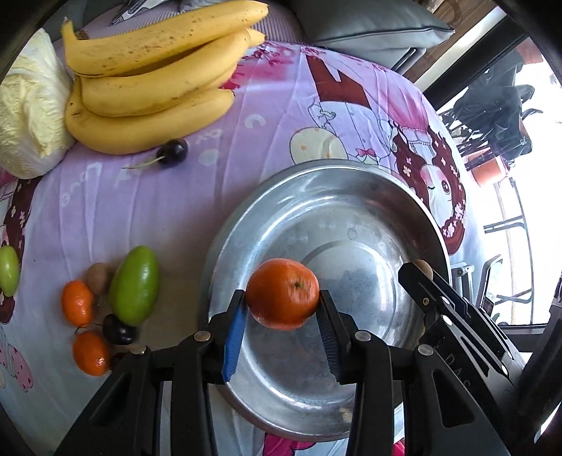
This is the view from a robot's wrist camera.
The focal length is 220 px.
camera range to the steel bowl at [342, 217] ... 181 mm.
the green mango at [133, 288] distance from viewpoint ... 111 mm.
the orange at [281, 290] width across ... 37 mm.
